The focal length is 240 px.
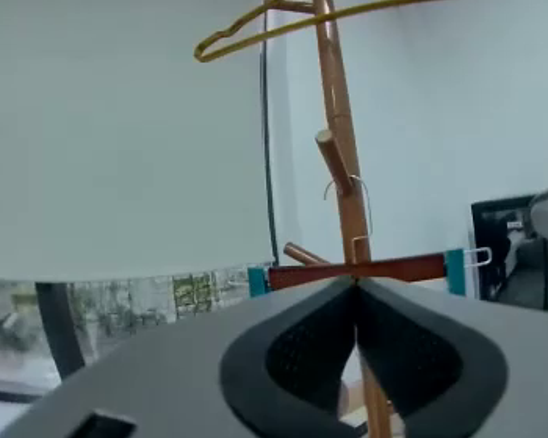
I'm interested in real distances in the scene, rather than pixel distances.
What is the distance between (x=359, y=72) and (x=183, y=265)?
119.4 cm

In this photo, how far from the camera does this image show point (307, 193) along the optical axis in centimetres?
87.0

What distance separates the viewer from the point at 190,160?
929mm

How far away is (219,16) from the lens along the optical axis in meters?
0.936

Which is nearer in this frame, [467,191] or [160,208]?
[160,208]

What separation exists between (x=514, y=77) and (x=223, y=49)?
145.6 centimetres

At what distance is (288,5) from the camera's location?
0.900 ft

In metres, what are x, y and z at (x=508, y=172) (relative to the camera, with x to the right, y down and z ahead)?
(1.211, -0.182, 0.836)

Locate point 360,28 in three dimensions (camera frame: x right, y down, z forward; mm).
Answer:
(450, -1102, 1020)

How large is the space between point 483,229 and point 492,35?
1163 mm

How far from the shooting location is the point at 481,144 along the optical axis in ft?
3.083

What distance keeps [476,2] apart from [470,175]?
3.800 ft

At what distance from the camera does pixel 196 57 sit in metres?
0.321

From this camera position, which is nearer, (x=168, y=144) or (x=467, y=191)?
(x=168, y=144)

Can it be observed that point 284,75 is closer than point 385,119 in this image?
Yes

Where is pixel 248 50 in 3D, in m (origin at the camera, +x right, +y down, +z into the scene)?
(-0.173, -0.808, 1.003)

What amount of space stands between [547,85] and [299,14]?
1347mm

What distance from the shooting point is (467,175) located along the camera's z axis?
1.057 m

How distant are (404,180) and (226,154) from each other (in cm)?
89.4

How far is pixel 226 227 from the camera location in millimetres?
984

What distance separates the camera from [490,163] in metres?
0.913
